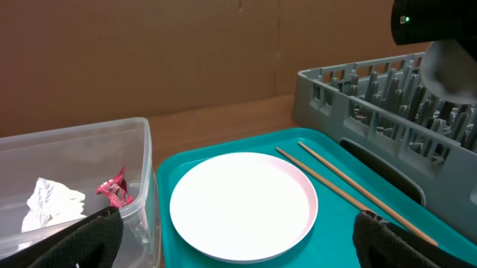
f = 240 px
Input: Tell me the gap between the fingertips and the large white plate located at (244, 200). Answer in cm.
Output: 23.5
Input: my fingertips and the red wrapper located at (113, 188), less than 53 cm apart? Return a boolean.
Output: True
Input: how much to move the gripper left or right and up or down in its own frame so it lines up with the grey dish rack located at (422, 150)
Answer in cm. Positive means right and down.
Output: (+22.6, +7.4)
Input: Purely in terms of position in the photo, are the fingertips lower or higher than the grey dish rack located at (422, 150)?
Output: Lower
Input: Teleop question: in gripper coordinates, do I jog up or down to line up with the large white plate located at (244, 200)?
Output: down
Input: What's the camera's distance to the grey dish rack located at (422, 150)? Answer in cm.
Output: 29.4
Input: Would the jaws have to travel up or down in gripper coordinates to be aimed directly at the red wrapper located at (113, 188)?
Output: down
